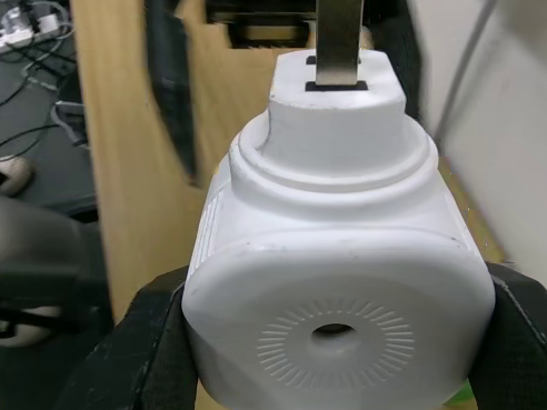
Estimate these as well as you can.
What is the range offset of the spot at pixel x=162, y=31 behind the spot at pixel x=240, y=305? Answer: roughly 2.9 in
What depth would a depth sensor at the camera report for the spot at pixel x=226, y=272? Answer: roughly 2.7 in
What's the distance between the spot at pixel x=431, y=345 and the spot at pixel x=400, y=200? Answer: roughly 1.1 in
How far is the spot at pixel x=396, y=157 from me, looking through this camera? Answer: roughly 2.9 in
